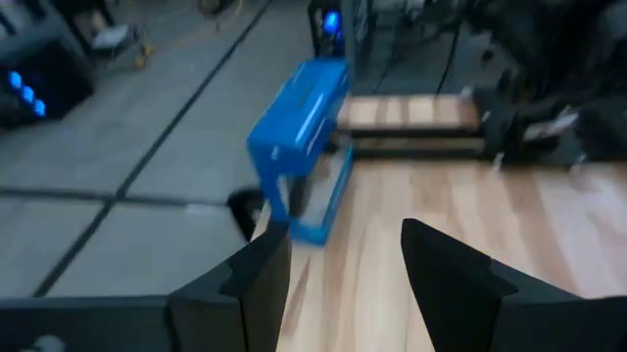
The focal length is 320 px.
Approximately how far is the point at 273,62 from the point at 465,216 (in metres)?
2.572

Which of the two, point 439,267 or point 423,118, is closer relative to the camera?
point 439,267

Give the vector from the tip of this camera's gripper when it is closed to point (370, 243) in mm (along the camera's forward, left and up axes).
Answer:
(317, -63, -68)

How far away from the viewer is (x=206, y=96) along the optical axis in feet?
8.090

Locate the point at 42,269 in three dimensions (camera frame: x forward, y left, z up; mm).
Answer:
(1501, 1310, -431)

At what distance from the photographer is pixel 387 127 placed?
563 millimetres

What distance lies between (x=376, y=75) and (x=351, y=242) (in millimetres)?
1920

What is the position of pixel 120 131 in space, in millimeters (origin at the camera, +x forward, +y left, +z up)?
(2287, 1420, 349)

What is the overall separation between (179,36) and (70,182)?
2.191m

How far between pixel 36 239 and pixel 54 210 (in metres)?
0.198

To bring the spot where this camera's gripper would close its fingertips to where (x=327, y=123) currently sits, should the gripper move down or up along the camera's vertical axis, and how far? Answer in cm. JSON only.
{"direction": "up", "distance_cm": 8.2}

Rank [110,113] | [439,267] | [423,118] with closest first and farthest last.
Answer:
[439,267] < [423,118] < [110,113]

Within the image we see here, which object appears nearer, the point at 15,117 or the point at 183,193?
the point at 183,193

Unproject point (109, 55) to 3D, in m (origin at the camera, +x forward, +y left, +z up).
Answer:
(3.182, 2.101, 1.261)

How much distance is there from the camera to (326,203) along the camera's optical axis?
16.83 inches

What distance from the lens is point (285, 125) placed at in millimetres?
328

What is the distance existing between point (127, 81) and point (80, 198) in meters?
1.464

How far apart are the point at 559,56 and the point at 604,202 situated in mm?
205

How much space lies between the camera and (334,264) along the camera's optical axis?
1.354 ft

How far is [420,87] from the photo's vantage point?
2.040 metres

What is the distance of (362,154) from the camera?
0.539 m

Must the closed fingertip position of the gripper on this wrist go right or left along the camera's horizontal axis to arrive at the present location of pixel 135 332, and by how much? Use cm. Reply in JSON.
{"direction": "left", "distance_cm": 3.1}

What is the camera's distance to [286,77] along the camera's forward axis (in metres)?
2.495

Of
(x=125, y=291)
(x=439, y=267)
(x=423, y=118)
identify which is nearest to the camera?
(x=439, y=267)

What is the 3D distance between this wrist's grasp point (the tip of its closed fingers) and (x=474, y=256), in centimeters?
4.4

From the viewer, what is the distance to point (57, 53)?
2.437 m
